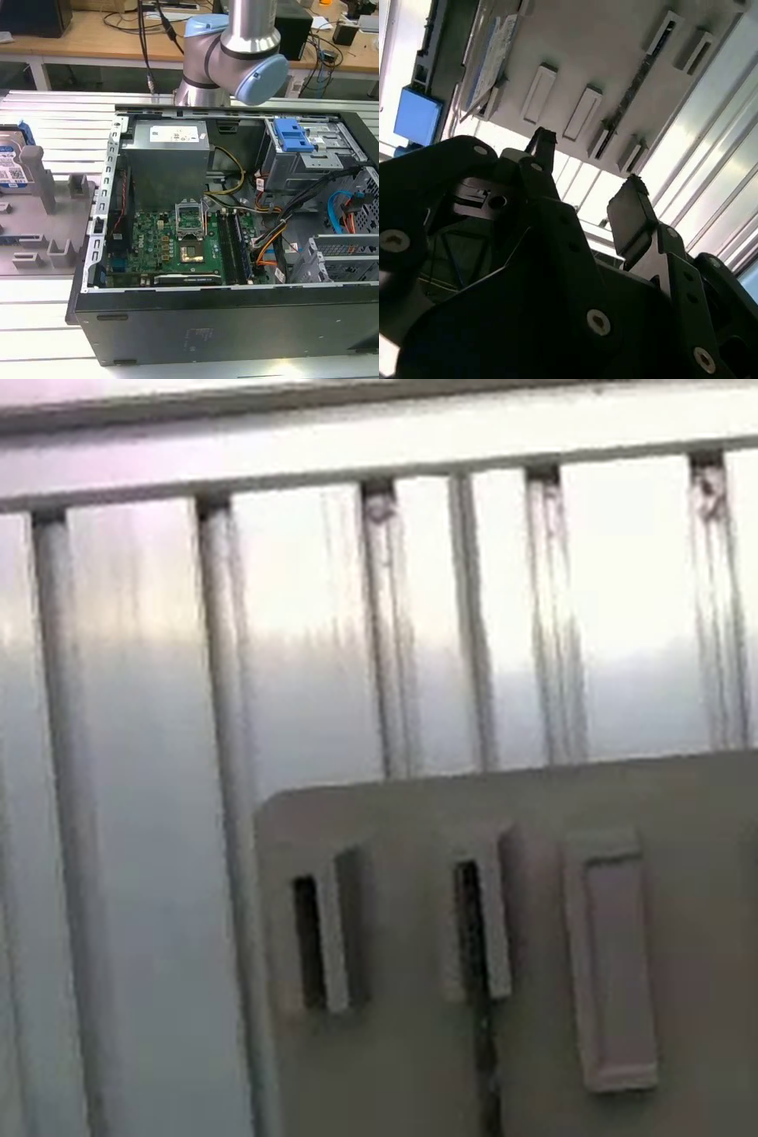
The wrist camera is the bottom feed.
Does the fixture @ (690, 933) sit beyond the 80 centimeters mark from the camera? Yes or no?
no
What's the camera depth reading for the spot at (77, 926)? A rough figure will do.
~35 centimeters
Kindly provide the distance between the spot at (502, 1017) and the fixture @ (690, 933). A rough figure will do.
~5 centimeters
Roughly how far is the spot at (509, 878) from the spot at (4, 930) in the actual scene? A rough figure will do.
~12 centimeters
What's the distance between the spot at (536, 610) and the spot at (77, 926)? A rough figure will do.
~14 centimeters
Checking: how far is the spot at (575, 784) from my camera right now? A rough figure will do.
~32 centimeters
Along the viewing direction, how far away is the spot at (536, 610)? A rough figure will do.
~34 centimeters
